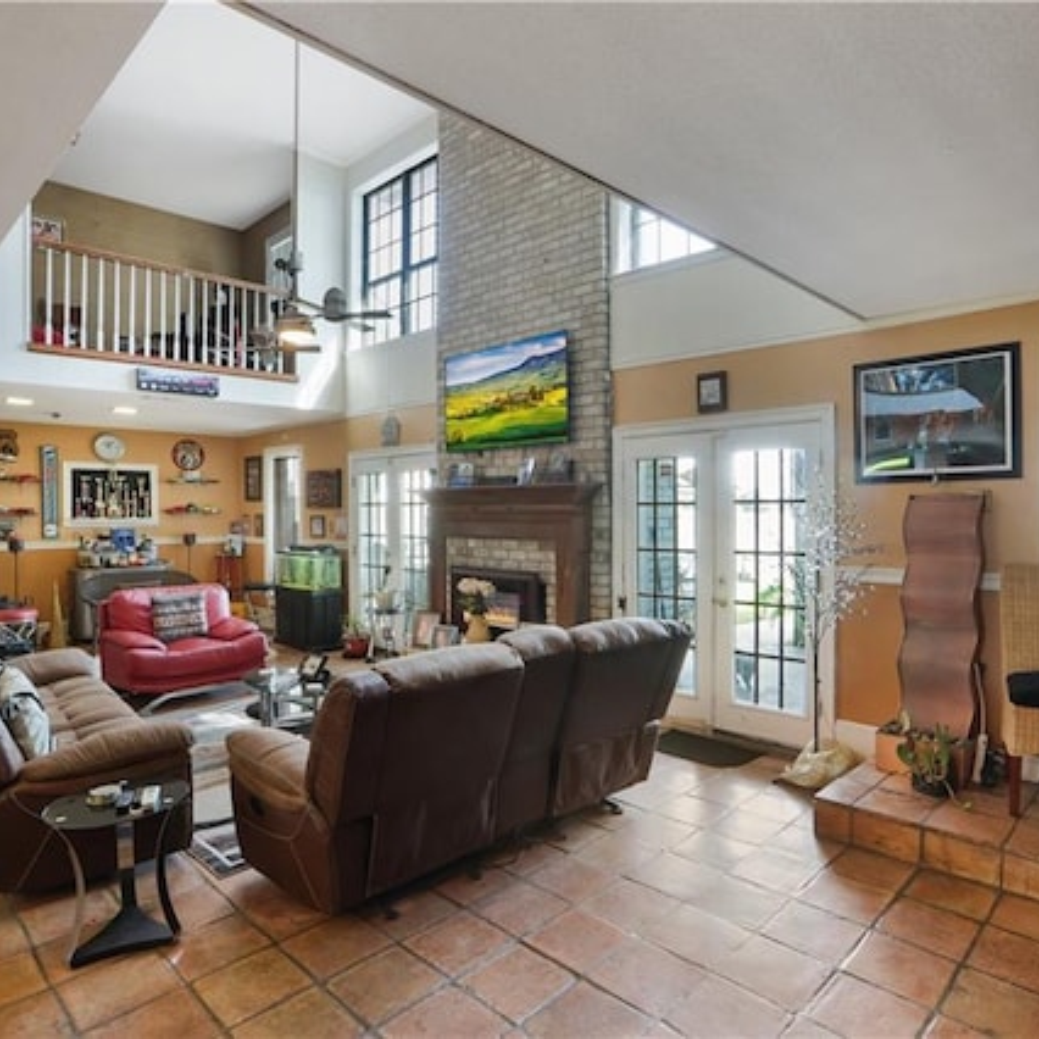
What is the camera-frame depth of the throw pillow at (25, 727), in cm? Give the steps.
Opposite edges: (17, 693), (42, 756)
Real size parallel to the image plane ≈ 27.4 cm
Apparent size = √((42 - 17)² + (756 - 693)²) = 68 px
Focal length ≈ 740 px
Depth = focal length × real size / apparent size = 740 × 27.4 / 68 = 298.2 cm
